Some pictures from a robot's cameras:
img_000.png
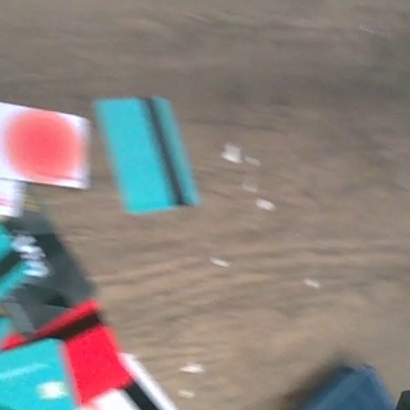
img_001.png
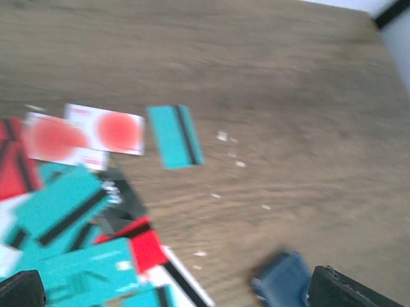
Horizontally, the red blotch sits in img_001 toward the left.
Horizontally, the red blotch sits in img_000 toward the left.
